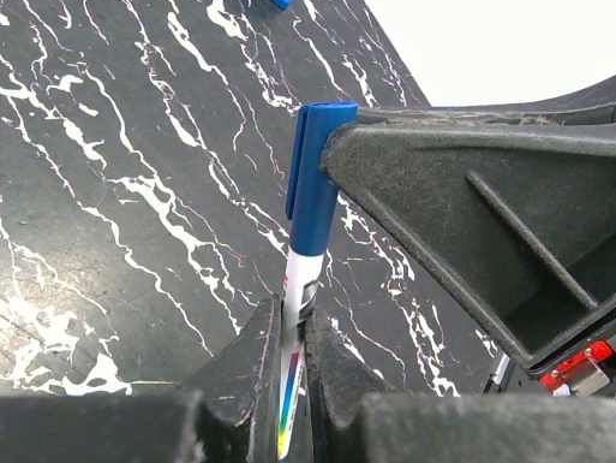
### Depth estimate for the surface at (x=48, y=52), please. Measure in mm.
291 mm

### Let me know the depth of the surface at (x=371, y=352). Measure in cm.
37.4 cm

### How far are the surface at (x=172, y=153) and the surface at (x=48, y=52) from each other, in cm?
9.4 cm

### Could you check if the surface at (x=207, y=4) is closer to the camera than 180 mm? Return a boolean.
false

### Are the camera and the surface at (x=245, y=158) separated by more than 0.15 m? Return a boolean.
true

